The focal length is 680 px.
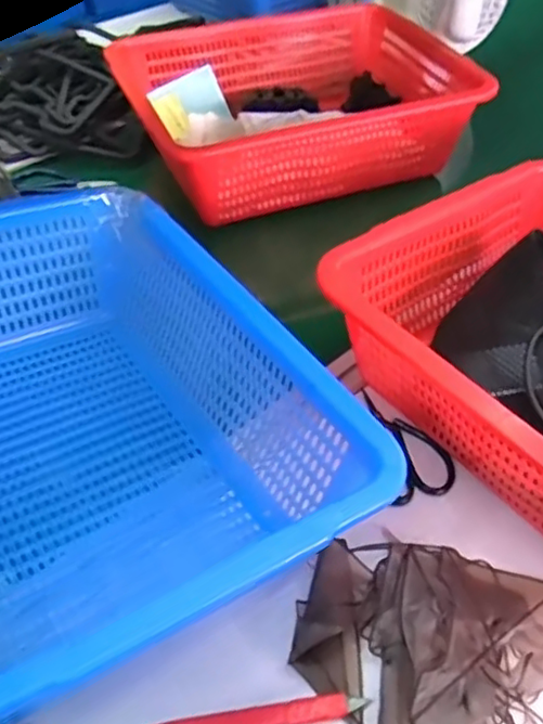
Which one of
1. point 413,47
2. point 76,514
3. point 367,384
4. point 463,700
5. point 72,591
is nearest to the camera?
point 463,700

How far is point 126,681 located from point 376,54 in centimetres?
82.8

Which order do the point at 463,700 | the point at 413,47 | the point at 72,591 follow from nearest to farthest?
the point at 463,700
the point at 72,591
the point at 413,47

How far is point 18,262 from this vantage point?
60.3cm

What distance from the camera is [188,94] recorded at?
910 mm

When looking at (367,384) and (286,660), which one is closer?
(286,660)

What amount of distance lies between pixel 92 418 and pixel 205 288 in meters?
0.14

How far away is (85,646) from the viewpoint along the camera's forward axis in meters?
0.42

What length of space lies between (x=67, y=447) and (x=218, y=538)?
15.0 centimetres

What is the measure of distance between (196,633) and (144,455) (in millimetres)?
152

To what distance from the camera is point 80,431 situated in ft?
1.82

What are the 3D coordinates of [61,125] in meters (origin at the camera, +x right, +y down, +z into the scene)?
(-0.255, -0.286, 0.850)

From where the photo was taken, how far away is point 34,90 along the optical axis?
0.91 meters

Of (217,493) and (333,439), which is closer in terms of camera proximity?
(333,439)

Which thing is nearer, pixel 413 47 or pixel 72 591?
pixel 72 591

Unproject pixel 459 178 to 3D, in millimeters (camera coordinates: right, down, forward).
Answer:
(326, -318, 1191)

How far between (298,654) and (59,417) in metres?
0.28

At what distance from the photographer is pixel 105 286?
2.068 ft

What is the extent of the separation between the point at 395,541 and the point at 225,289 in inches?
8.80

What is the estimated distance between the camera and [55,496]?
0.50m

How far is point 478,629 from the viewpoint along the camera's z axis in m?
0.42

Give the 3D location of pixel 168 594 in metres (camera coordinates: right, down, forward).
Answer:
(-0.068, 0.155, 0.449)

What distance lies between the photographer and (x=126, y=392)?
588mm
